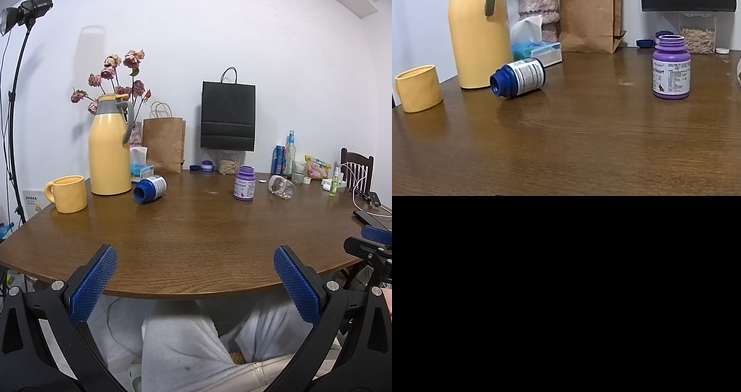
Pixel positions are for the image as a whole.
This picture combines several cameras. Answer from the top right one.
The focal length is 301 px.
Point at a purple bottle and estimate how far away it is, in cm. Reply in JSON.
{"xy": [671, 73], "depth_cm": 46.2}
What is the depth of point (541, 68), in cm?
56.2
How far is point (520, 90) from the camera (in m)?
0.531
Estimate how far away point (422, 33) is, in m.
1.172
